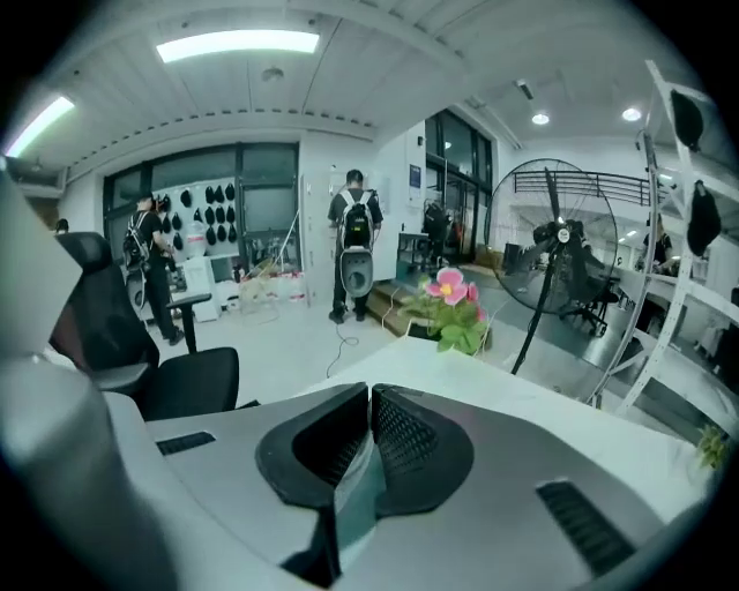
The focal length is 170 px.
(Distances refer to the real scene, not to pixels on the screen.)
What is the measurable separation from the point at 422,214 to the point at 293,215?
2428 millimetres

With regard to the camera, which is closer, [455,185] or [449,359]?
[449,359]

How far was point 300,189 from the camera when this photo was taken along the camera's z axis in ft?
6.818

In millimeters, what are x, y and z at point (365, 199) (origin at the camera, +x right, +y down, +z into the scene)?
(-54, -1033, 1652)

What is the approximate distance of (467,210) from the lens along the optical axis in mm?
4257

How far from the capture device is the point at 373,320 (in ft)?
6.642

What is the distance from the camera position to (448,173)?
3.640 meters

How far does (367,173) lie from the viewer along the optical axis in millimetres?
2427

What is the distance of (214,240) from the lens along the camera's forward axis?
203.2 cm

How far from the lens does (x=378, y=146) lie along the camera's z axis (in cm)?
243.7

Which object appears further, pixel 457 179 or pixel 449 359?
pixel 457 179

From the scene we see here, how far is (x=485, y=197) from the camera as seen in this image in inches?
178.17

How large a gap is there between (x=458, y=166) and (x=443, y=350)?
551.6cm

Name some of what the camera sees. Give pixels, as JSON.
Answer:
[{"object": "towel", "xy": [356, 491]}]

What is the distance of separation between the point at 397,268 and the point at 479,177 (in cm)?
460.7

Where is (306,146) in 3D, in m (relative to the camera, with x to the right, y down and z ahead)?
(-0.948, -2.271, 2.002)

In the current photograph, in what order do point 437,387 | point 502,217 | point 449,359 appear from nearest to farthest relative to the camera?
point 437,387
point 449,359
point 502,217

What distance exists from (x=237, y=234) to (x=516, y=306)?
395.7cm
